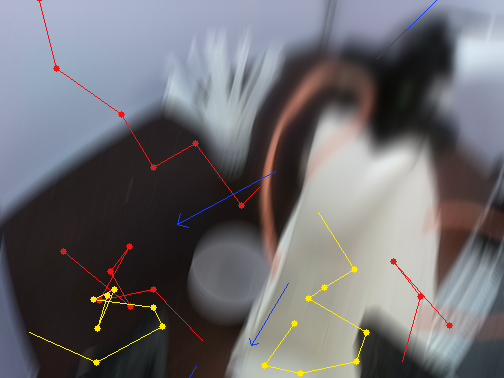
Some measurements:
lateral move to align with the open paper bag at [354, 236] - Right by 14cm.
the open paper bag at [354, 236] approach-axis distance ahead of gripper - 26cm.
